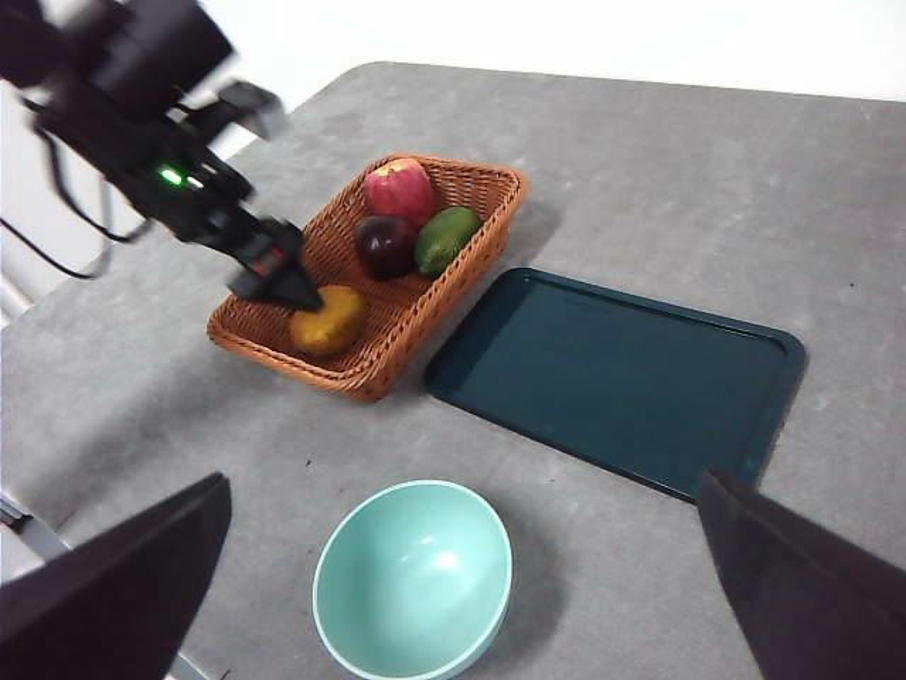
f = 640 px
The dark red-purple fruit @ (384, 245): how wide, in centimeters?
Maybe 5.4 centimeters.
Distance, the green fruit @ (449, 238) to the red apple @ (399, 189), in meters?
Looks like 0.090 meters.
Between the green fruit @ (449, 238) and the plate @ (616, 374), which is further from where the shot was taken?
The green fruit is deeper.
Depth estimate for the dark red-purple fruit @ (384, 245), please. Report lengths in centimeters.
Roughly 59.5 centimeters from the viewpoint.
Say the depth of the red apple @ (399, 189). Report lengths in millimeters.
About 633 millimeters.
